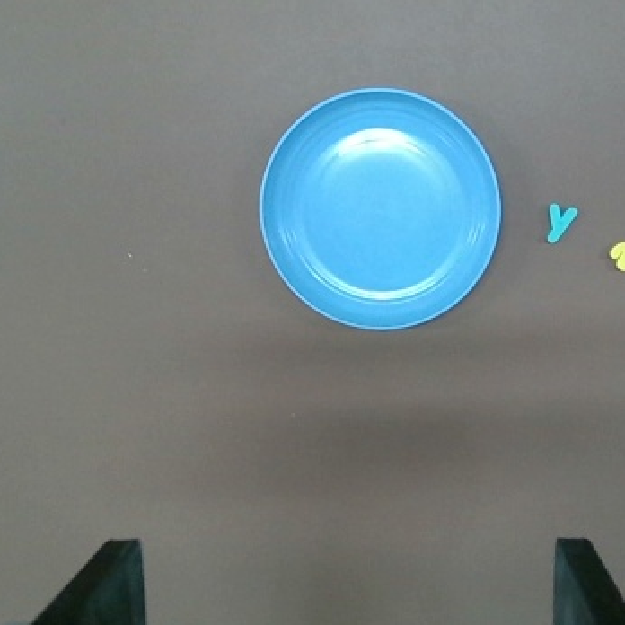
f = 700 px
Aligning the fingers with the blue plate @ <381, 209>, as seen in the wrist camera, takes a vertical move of 9.4 centimetres up.
